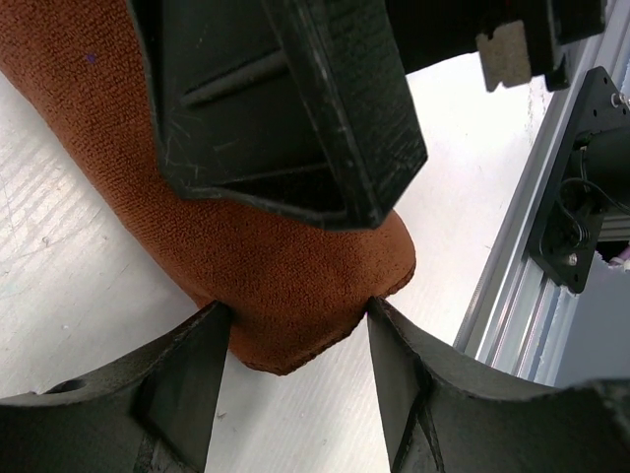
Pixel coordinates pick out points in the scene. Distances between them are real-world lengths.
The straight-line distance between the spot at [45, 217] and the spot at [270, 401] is 12cm.
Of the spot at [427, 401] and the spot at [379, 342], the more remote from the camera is the spot at [379, 342].
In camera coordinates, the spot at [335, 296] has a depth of 14cm.
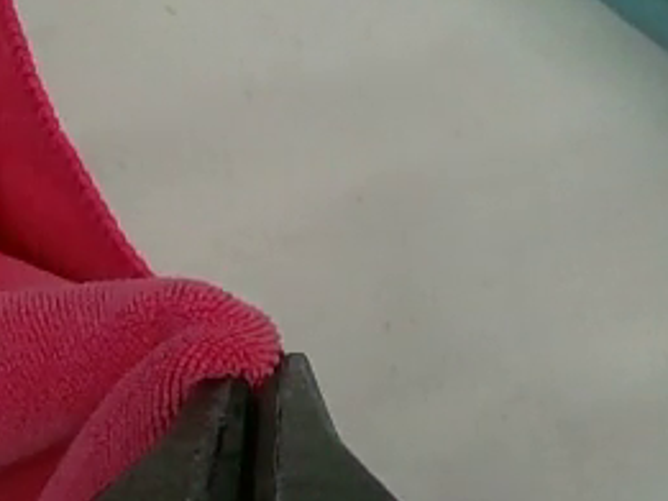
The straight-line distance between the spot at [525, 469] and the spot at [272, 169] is 20cm.
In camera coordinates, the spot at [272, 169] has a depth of 48cm.
